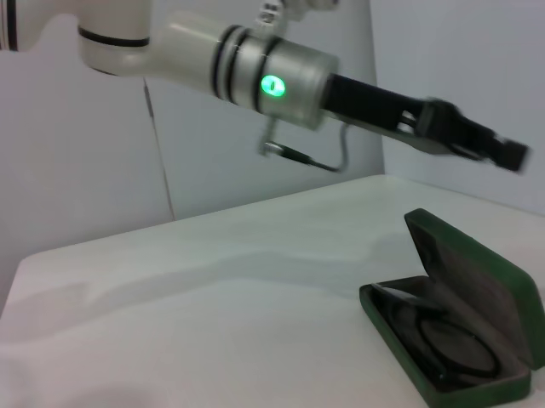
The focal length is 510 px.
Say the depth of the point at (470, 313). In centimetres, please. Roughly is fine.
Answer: ~40cm
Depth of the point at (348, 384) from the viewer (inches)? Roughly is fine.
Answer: ~14in
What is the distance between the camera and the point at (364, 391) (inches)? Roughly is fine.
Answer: ~14in
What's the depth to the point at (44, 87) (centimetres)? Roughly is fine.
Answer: ~67cm
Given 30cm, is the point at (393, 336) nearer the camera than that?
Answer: Nope
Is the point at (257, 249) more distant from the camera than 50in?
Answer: Nope
